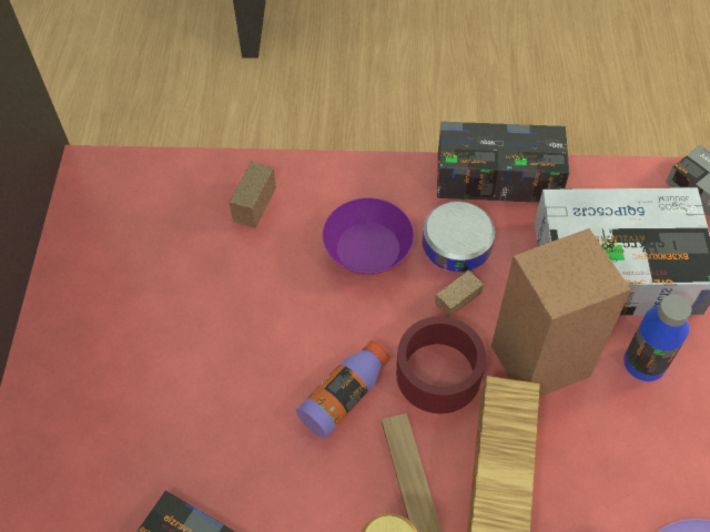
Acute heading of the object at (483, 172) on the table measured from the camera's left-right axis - 4 deg
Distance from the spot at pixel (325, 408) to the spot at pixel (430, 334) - 150 mm
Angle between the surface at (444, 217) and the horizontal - 0 deg
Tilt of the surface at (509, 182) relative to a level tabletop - 90 deg
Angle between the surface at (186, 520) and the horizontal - 0 deg
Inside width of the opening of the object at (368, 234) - 106 mm
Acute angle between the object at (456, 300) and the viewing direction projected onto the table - 51 deg
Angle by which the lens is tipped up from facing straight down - 33 deg
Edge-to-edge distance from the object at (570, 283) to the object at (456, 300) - 57 mm
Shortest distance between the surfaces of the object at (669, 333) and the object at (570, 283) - 42 mm
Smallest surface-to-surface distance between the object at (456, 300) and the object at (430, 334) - 26 mm
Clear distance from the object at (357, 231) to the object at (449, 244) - 11 mm
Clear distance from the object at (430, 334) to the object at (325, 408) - 8 mm
